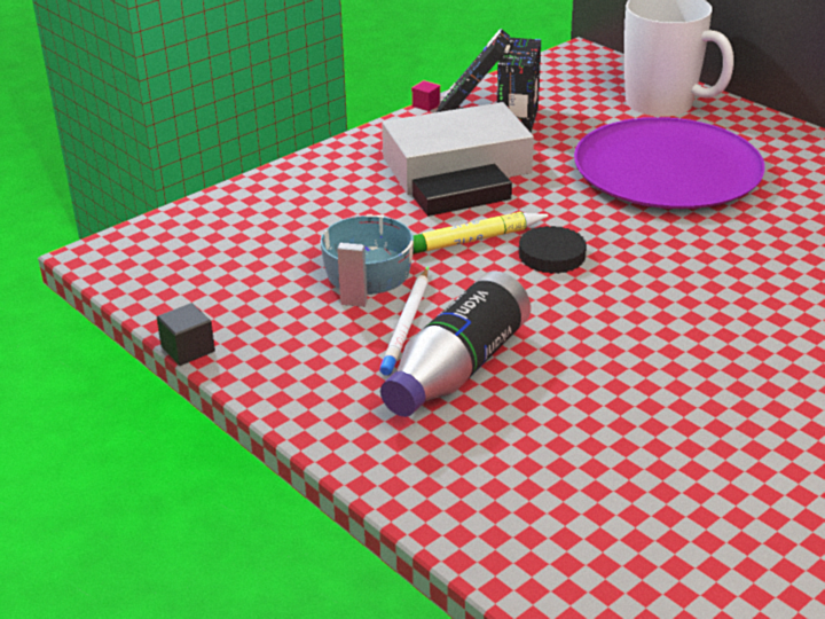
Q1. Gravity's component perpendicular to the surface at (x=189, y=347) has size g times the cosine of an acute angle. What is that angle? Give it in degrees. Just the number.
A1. 90

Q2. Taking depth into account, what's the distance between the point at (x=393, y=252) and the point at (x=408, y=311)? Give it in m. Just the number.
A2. 0.10

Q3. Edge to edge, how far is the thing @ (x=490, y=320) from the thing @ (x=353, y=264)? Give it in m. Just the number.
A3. 0.08

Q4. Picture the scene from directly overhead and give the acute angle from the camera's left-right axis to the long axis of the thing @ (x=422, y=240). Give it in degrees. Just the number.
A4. 21

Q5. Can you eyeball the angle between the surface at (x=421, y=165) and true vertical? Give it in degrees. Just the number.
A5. 0

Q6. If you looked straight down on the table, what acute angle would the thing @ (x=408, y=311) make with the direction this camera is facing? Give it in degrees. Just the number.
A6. 14

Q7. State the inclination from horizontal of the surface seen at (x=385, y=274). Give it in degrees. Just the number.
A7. 85

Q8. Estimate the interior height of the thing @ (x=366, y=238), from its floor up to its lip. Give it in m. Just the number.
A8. 0.03

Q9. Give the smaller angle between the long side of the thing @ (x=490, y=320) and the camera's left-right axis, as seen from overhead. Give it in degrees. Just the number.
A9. 56

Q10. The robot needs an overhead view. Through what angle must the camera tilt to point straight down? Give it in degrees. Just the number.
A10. 55

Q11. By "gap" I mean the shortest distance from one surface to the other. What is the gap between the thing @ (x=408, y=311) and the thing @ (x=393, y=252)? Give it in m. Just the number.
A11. 0.01

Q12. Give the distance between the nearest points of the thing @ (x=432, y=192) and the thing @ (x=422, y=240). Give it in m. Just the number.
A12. 0.04

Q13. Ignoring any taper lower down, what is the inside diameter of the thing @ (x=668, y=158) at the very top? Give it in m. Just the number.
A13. 0.17

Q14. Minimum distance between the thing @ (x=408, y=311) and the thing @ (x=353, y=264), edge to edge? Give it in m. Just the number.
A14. 0.03

